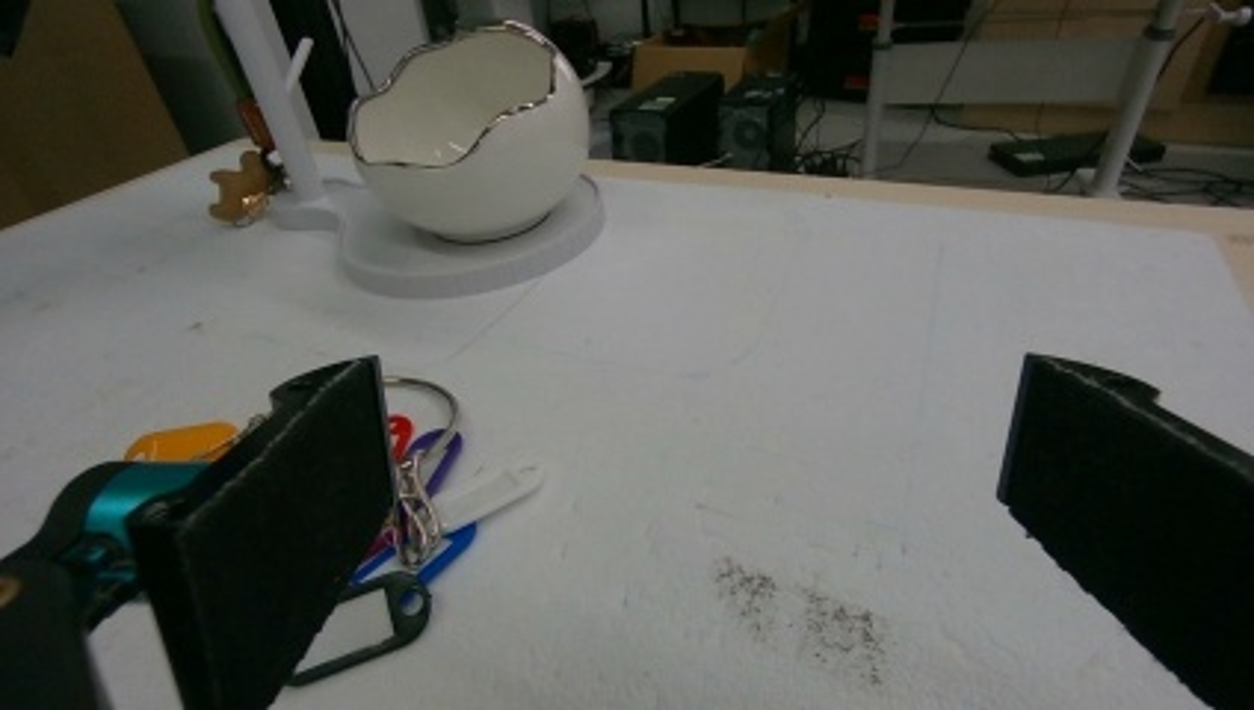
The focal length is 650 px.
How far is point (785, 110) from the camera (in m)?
1.807
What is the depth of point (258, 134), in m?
0.448
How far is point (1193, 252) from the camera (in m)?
0.318
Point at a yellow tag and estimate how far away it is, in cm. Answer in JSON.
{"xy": [196, 442], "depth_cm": 25.7}
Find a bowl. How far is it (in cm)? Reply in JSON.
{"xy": [468, 178], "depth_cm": 32.4}
